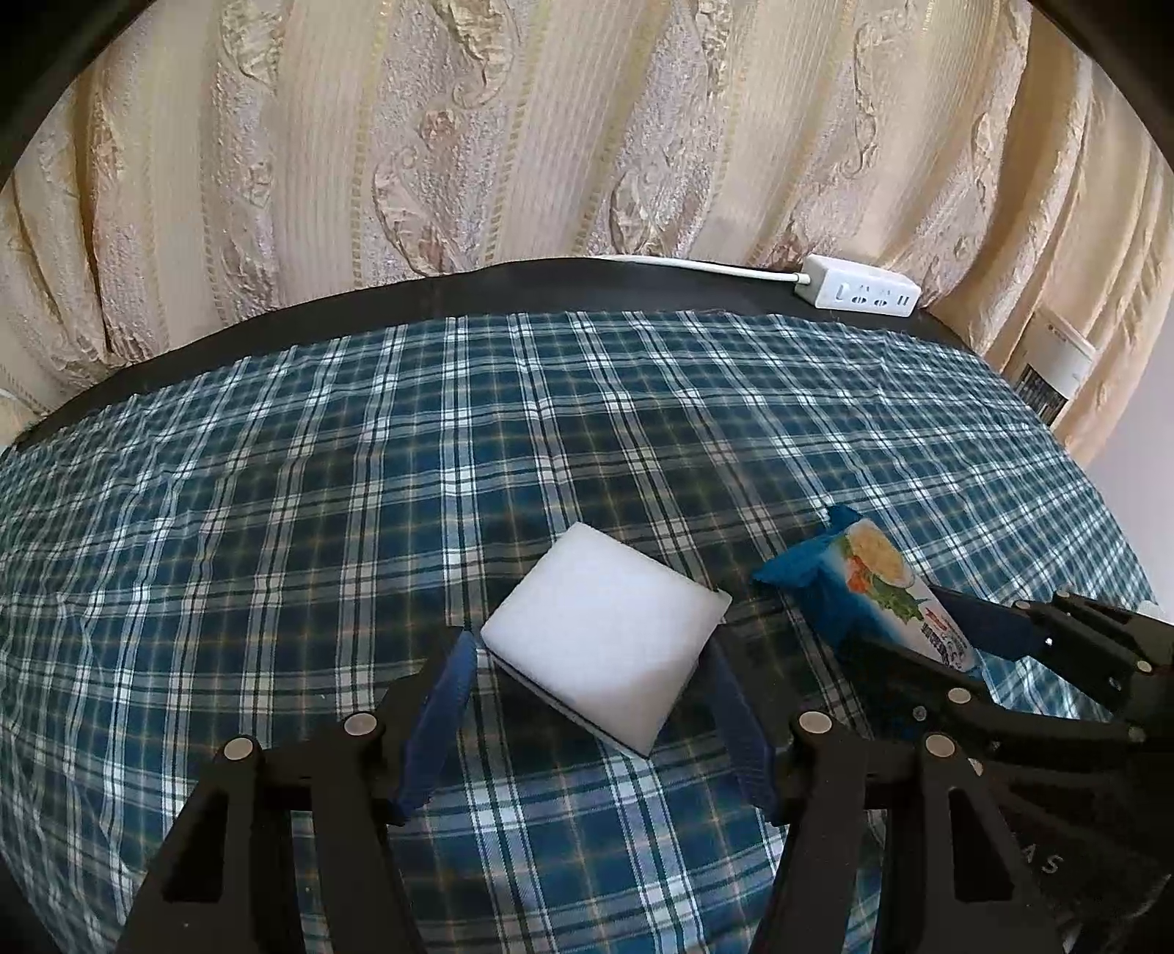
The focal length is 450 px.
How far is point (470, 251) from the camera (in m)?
0.286
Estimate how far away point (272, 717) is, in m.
0.106
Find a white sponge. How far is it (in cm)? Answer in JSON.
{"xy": [601, 627], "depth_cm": 11.0}
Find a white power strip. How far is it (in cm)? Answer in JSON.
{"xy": [845, 286], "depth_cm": 33.1}
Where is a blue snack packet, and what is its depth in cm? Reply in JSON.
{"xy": [845, 577], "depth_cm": 13.3}
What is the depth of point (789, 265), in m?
0.346
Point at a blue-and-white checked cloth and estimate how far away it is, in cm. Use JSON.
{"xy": [246, 544], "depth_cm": 14.3}
